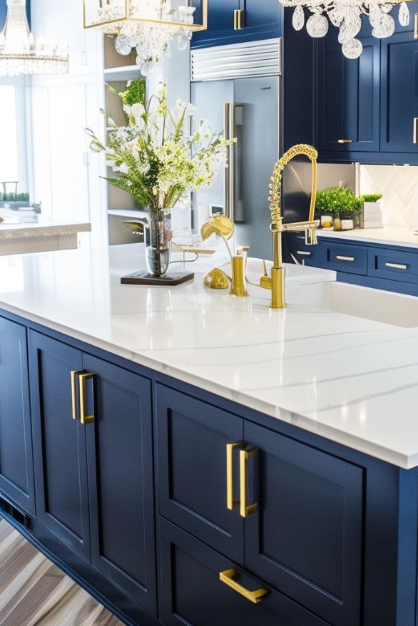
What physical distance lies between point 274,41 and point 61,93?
4385 millimetres

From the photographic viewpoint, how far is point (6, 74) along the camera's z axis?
25.0 ft

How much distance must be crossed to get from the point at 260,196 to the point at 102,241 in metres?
3.46

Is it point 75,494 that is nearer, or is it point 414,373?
point 414,373

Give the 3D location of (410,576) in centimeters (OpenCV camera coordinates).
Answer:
(39, 51, 171)

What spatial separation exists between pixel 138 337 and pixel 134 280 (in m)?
0.87

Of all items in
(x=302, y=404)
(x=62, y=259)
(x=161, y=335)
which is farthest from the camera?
(x=62, y=259)

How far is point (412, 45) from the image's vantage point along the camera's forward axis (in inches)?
190

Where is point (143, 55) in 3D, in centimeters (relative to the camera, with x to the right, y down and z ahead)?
(-25, -100, 327)

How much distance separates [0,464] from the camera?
349 centimetres

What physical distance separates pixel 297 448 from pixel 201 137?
162cm

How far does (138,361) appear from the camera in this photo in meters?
2.34

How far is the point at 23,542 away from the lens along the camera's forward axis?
11.0ft

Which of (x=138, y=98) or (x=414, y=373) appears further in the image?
(x=138, y=98)

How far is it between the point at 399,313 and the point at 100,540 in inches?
50.5

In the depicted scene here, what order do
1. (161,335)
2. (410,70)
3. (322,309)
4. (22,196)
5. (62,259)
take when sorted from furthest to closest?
(22,196) > (410,70) > (62,259) > (322,309) > (161,335)

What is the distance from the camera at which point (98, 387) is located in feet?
8.75

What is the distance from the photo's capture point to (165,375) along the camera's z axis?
91.7 inches

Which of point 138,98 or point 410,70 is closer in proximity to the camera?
point 410,70

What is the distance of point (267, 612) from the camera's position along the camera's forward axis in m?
2.10

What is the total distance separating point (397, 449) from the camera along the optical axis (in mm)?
1554

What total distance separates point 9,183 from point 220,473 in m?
7.36

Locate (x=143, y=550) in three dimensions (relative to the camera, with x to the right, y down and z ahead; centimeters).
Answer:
(-18, 67, 256)
